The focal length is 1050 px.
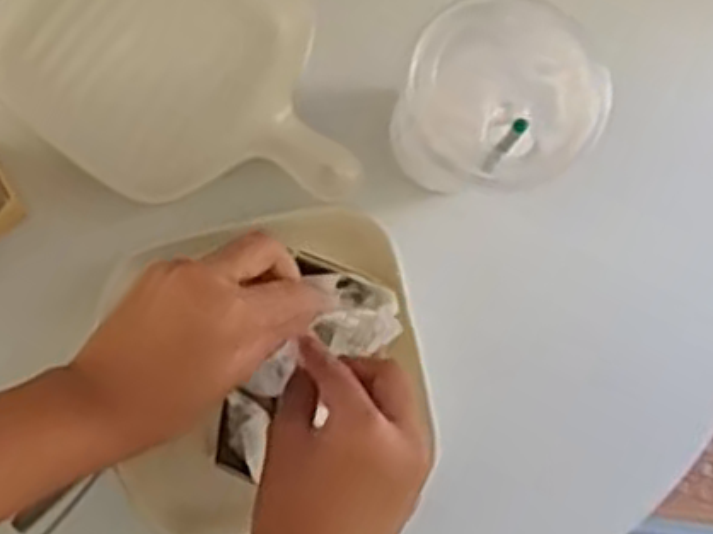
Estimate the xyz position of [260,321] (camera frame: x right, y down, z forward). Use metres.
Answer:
(-0.042, 0.023, 0.449)

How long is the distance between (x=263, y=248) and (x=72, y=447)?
115mm

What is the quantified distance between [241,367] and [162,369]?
3.6 cm

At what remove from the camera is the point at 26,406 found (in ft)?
1.380

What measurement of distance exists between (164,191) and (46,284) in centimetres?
8.4

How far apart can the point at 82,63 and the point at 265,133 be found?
115mm

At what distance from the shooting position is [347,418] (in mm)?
439

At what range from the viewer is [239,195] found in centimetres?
57.7

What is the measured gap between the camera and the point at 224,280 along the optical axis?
433 millimetres

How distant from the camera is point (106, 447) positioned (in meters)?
0.431

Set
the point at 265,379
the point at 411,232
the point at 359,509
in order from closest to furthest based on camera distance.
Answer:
1. the point at 359,509
2. the point at 265,379
3. the point at 411,232

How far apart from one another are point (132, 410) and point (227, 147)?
8.01 inches

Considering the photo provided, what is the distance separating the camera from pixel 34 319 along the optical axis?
57.3cm

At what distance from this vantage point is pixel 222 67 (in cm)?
60.0

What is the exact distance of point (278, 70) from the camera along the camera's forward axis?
591 mm

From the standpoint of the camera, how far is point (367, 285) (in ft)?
1.764

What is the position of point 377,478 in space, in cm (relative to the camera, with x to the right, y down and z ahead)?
(0.6, 8.2, 43.3)

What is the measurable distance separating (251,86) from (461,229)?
145 millimetres

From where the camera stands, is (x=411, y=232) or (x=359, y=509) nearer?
(x=359, y=509)

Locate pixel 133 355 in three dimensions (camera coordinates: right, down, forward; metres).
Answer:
(-0.093, 0.037, 0.439)

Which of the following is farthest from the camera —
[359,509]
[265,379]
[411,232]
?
[411,232]
